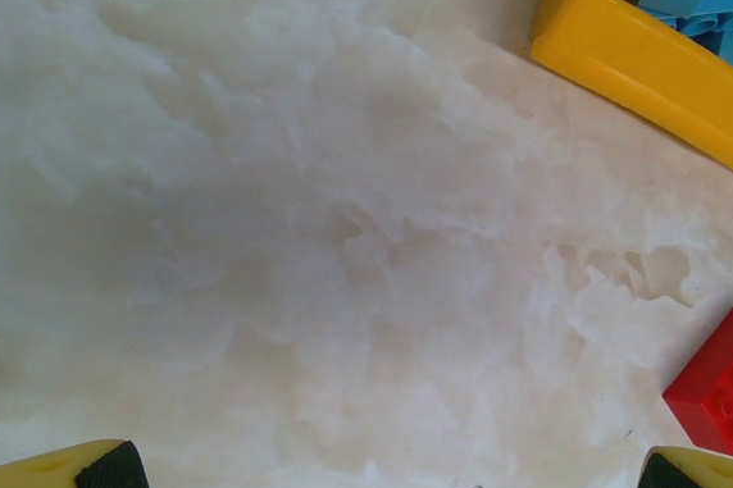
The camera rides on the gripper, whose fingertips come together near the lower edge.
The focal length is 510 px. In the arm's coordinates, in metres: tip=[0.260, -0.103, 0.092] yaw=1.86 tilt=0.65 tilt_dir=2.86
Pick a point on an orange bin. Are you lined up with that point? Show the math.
Orange bin: pixel (593, 37)
Spot straight below the gripper: (295, 404)
Gap right in the picture ≈ 0.090 m
Gap up in the picture ≈ 0.124 m
Picture right, in the arm's axes = (cos(yaw), sin(yaw)) = (cos(1.86), sin(1.86)) = (-0.285, 0.958)
Picture up, in the arm's axes = (-sin(yaw), cos(yaw)) = (-0.958, -0.285)
Move = gap right * picture right + gap up * picture up = 0.090 * (-0.285, 0.958) + 0.124 * (-0.958, -0.285) = (-0.144, 0.051) m
New position = tip + move = (0.260, -0.103) + (-0.144, 0.051) = (0.116, -0.052) m
Length of the move = sqrt((-0.144)^2 + 0.051^2) = 0.153 m
Lined up (within 0.02 m)? 0.153 >= 0.02, so no
